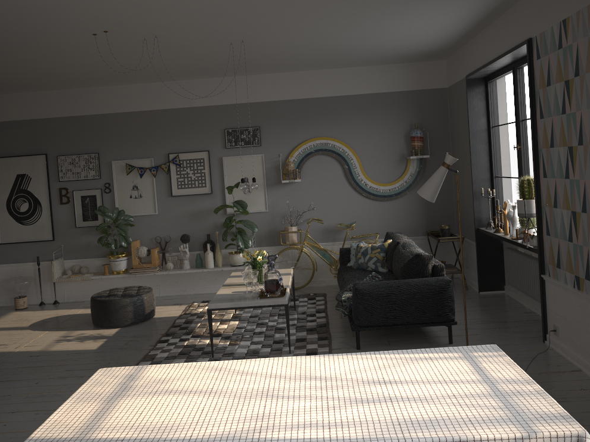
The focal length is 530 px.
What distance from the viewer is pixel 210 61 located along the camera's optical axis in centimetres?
611

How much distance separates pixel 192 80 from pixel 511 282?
15.9 feet

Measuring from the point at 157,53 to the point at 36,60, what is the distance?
1262 millimetres

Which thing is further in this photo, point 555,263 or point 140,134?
point 140,134

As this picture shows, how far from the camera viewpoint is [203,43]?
5.27 meters

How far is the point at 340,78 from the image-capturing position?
282 inches

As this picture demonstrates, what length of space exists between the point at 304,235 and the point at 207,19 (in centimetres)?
366

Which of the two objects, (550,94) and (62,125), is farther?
(62,125)

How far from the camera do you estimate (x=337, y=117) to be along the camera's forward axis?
7.23m

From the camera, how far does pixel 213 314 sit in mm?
6264

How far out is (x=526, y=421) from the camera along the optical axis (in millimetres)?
1772

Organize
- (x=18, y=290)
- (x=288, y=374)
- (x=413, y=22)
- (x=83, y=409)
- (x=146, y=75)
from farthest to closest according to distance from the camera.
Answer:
1. (x=18, y=290)
2. (x=146, y=75)
3. (x=413, y=22)
4. (x=288, y=374)
5. (x=83, y=409)

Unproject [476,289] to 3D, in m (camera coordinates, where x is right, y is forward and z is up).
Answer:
(2.23, 6.56, -0.84)

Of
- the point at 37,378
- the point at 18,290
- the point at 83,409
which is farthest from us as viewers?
the point at 18,290

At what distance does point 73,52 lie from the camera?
5.26m

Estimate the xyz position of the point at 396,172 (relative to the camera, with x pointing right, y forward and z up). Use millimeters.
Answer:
(1404, 7280, 675)

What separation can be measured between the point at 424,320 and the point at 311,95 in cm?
373

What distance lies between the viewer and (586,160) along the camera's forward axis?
12.2 ft

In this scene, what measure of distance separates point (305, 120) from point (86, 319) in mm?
3806

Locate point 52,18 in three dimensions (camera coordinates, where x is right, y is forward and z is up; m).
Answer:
(-1.93, 4.11, 1.62)

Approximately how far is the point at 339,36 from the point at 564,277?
122 inches

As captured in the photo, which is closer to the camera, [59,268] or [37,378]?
[37,378]

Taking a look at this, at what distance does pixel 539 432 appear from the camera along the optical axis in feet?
5.57
